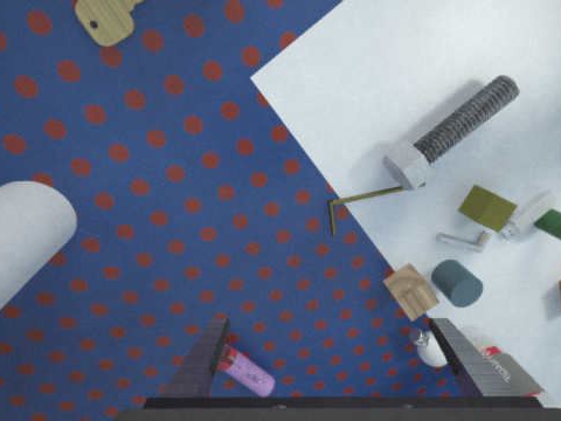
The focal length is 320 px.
Question: Say the depth of the block at x=411, y=291. (Unit: cm) Round it. Number only.
Answer: 25

Question: Give me the depth of the hex key at x=355, y=199. (Unit: cm) Round it. Number only.
Answer: 24

Question: In this image, is the battery at x=246, y=371 over 10cm away from the camera? (Y/N)
Answer: Y.

Question: Assess if the bolt at x=448, y=133 is at a larger distance from the camera than the spot at pixel x=538, y=221. (Y/N)
Answer: N.

Question: Check whether the distance from the camera to the spot at pixel x=473, y=197 exceeds 20cm. (Y/N)
Answer: Y.

Question: How far from the camera would you say the spot at pixel x=154, y=199 is (cm)? Round it. Number only.
Answer: 23

Question: Please tell me the depth of the spot at pixel x=37, y=156 as seen from the camera. (Unit: cm) Round it. Number only.
Answer: 21

